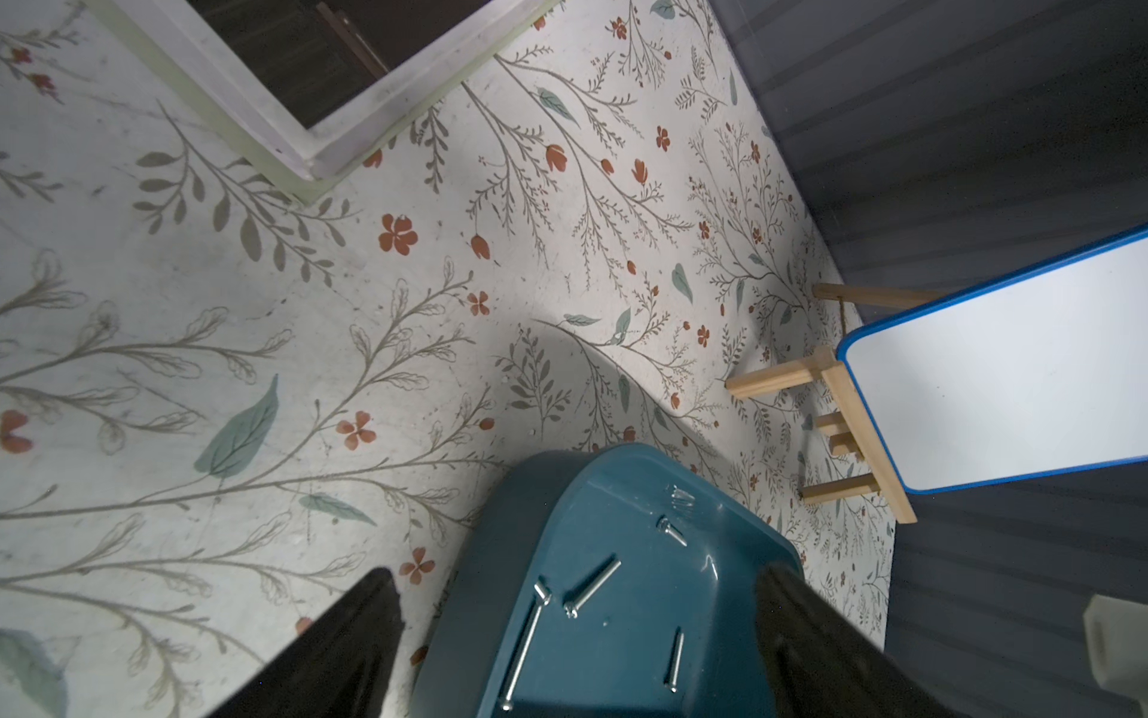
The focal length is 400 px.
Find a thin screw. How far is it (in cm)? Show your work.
Location: (571, 607)
Edge pixels: (567, 614), (614, 558)
Size in the image = √((614 - 567)² + (614 - 558)²) = 73 px
True size ≈ 4.0 cm
Distance = focal length × true size / size in the image = 400 × 4.0 / 73 = 21.9 cm
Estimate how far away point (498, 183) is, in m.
0.205
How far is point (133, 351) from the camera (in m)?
0.123
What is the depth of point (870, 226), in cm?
49.6
